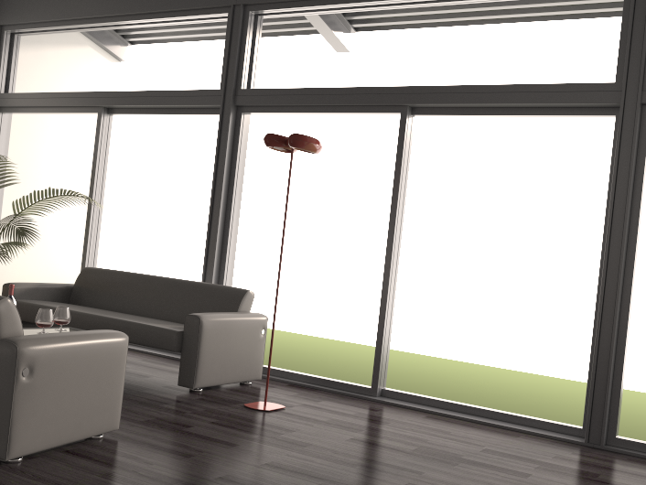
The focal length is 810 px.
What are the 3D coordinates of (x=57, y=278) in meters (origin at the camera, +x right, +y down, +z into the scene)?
(-3.15, 0.43, 9.56)

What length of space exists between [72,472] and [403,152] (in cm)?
356

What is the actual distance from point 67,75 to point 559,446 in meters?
7.01

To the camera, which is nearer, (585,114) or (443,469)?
(443,469)

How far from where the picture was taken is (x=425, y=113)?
20.0 ft

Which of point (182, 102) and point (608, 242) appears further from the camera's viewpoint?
point (182, 102)

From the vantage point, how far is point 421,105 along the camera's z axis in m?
6.06

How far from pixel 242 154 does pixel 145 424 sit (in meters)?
3.05

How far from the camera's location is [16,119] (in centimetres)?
889

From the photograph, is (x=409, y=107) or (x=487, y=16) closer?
(x=409, y=107)

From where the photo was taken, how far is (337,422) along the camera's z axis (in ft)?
16.7

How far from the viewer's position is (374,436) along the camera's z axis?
15.7 feet

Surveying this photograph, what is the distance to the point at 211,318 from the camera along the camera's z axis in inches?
221

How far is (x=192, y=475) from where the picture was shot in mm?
3597

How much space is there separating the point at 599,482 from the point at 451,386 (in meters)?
2.91

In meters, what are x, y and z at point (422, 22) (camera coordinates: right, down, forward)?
(0.98, -2.17, 8.05)

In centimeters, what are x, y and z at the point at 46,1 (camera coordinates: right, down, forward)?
(-278, -242, 813)

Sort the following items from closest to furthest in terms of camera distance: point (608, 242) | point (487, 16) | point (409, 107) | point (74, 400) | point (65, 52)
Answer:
point (74, 400), point (608, 242), point (409, 107), point (487, 16), point (65, 52)

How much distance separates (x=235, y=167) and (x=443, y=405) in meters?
2.64

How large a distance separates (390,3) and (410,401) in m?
3.03

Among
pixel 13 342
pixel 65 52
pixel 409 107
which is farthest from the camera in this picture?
pixel 65 52

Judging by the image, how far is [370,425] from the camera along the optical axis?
5121 mm

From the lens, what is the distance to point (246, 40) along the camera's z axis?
6.87 meters
